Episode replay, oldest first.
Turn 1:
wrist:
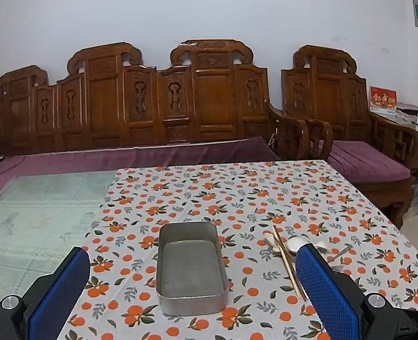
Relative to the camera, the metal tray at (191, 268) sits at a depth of 49.3 centimeters.
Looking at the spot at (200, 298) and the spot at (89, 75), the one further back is the spot at (89, 75).
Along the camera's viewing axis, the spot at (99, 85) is 148.2 centimeters out.
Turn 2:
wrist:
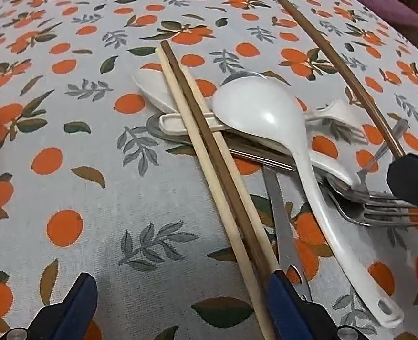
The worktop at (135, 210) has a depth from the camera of 14.7 centimeters.
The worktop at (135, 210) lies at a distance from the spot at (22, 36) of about 26.5 centimeters.
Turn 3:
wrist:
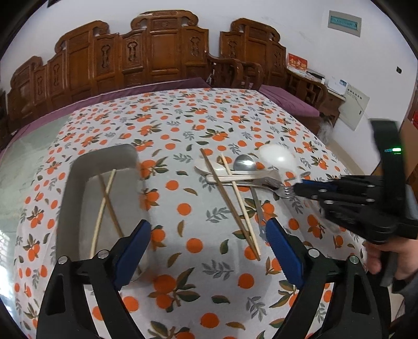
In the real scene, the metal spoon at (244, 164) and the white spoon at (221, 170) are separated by 4.4 centimeters, point to point.
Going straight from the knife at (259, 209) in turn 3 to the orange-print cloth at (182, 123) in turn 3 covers 28.3 centimeters.
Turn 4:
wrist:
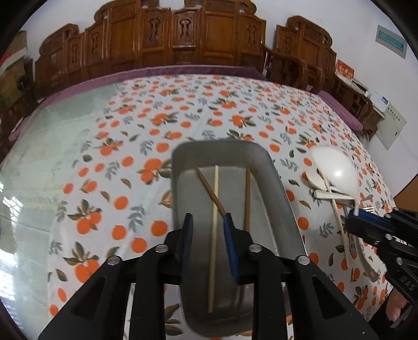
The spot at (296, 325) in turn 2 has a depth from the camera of 8.4 centimeters.
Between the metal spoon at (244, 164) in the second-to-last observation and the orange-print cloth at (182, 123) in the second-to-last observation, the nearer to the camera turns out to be the metal spoon.
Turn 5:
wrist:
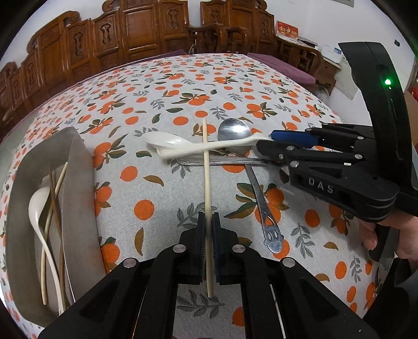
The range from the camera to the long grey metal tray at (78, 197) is 10.7 centimeters.
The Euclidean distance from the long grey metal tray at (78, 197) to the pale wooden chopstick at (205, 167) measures 13.2 centimeters.
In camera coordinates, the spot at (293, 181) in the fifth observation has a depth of 10.6 centimeters.
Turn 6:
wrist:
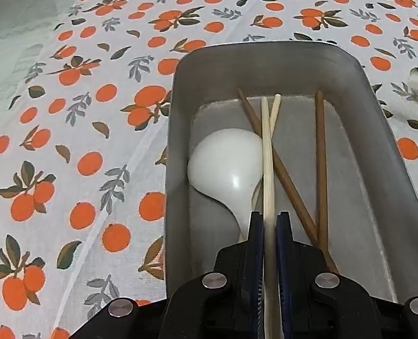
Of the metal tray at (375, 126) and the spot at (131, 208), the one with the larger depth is the spot at (131, 208).
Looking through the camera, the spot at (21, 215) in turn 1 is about 64.3 centimeters away.
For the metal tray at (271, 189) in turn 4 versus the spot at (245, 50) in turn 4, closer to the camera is the metal tray at (271, 189) in turn 4.
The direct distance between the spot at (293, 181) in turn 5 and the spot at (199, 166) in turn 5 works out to 10.1 centimeters.
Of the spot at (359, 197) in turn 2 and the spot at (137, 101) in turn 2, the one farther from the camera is the spot at (137, 101) in turn 2.
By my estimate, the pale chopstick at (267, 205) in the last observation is 13.7 centimeters from the camera.
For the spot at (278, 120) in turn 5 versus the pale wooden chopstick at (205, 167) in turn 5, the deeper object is the spot at (278, 120) in turn 5.
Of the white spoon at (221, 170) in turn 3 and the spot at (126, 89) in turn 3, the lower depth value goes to the white spoon at (221, 170) in turn 3.
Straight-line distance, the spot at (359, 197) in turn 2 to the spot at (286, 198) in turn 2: 4.9 centimeters.
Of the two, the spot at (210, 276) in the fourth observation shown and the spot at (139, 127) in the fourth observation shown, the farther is the spot at (139, 127) in the fourth observation shown.
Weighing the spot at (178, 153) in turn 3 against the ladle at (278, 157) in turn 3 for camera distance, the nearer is the ladle at (278, 157) in turn 3.
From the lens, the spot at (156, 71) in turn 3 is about 97.2 centimeters away.
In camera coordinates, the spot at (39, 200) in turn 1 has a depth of 73.5 centimeters.
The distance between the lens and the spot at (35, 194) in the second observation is 14.6 centimeters.
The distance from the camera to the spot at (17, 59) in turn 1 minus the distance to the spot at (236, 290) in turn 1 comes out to 93.0 centimeters.
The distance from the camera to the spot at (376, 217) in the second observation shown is 15.7 centimeters.
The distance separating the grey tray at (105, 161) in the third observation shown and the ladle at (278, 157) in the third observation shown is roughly 28.1 centimeters.
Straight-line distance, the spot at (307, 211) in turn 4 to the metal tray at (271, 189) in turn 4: 8.2 centimeters.
